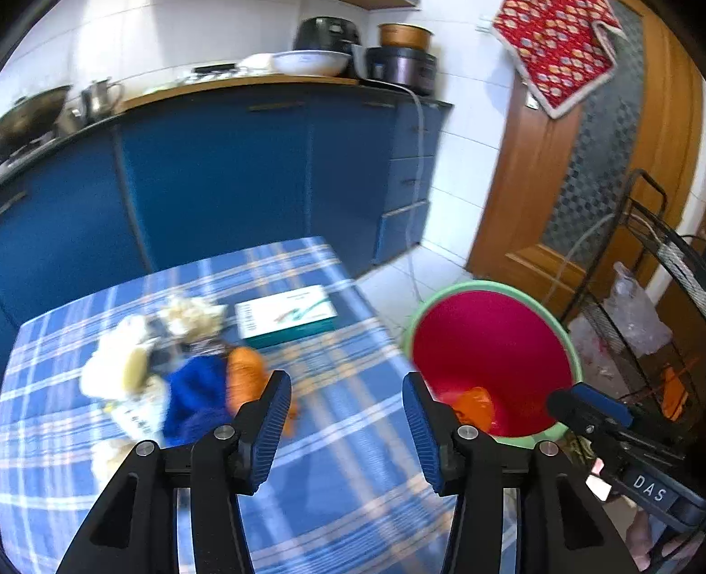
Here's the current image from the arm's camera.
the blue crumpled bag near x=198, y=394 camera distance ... 6 inches
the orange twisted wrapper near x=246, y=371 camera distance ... 7 inches
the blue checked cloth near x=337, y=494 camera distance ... 6 inches
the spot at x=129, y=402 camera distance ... 6 inches
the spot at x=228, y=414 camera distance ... 6 inches
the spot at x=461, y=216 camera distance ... 51 inches
